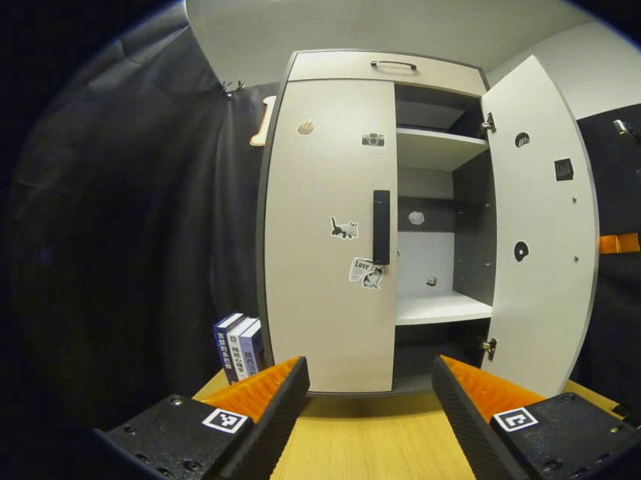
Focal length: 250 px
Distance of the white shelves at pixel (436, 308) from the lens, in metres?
About 0.518 m from the camera.
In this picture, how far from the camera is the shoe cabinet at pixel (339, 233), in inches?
The shoe cabinet at pixel (339, 233) sits about 17.8 in away.
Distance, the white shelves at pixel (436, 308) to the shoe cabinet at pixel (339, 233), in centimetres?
Just about 31.6 cm.
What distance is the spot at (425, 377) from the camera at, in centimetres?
The spot at (425, 377) sits about 47.3 cm away.
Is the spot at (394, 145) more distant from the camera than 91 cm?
Nope.
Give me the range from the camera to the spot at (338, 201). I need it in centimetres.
It's roughly 45.2 cm from the lens.
